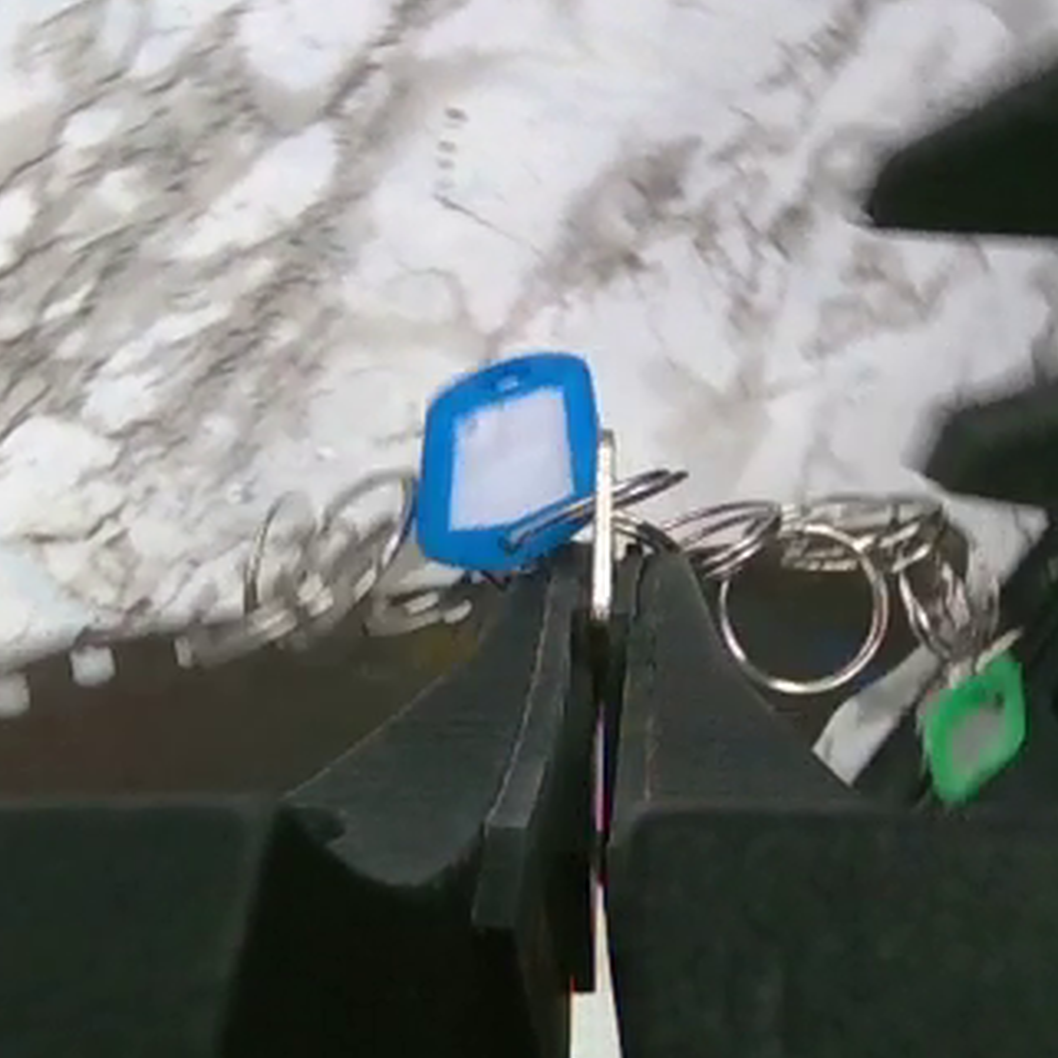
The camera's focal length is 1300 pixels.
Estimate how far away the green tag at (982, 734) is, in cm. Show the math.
True size ≈ 3.5 cm
Opposite edges: (943, 690), (1007, 762)
Apparent size = √((1007 − 943)² + (762 − 690)²) = 96 px
Depth = focal length × true size / apparent size = 1300 × 3.5 / 96 = 47.4 cm
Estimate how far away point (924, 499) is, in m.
0.501
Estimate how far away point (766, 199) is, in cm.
52.4
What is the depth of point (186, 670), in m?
0.391
